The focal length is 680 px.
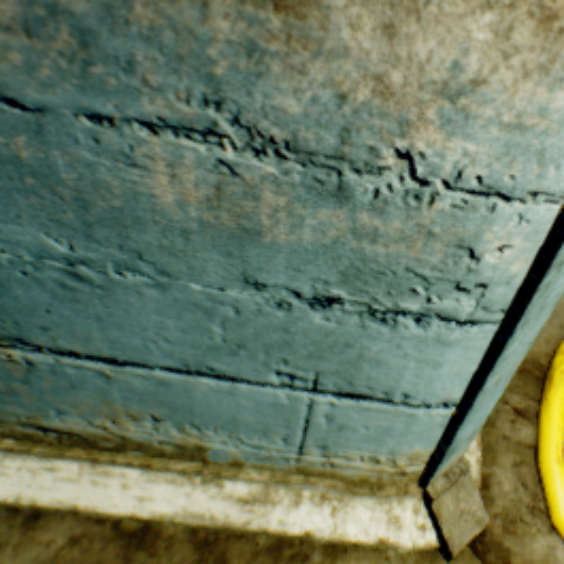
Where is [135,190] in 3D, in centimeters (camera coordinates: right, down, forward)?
(-20, -14, 105)

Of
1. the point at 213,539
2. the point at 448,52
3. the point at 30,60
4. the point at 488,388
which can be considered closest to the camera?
the point at 448,52

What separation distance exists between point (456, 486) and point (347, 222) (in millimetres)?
1077

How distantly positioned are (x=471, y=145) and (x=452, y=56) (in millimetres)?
142

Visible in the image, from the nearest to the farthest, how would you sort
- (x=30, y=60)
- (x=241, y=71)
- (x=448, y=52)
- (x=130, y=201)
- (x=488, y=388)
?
(x=448, y=52) < (x=241, y=71) < (x=30, y=60) < (x=130, y=201) < (x=488, y=388)

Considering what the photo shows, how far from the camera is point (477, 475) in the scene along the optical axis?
1.94 metres

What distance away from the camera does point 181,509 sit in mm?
1884

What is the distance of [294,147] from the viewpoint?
914mm

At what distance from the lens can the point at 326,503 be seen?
6.03 feet

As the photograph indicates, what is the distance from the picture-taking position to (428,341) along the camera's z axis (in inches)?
48.7

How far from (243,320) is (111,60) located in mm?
554

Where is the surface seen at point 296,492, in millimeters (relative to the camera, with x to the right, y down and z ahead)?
(58, 514, 1837)

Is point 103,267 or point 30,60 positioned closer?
point 30,60

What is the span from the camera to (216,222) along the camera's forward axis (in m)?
1.07

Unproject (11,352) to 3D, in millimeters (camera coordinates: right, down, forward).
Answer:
(-497, 118, 1508)

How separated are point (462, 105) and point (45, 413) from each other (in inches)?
49.9

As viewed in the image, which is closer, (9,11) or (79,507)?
(9,11)

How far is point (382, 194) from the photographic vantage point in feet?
3.13

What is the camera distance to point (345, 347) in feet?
4.26

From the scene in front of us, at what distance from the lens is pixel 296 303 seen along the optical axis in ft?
3.97

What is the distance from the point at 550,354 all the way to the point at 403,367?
1125mm

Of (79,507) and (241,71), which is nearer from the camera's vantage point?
(241,71)

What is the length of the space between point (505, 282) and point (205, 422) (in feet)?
2.70
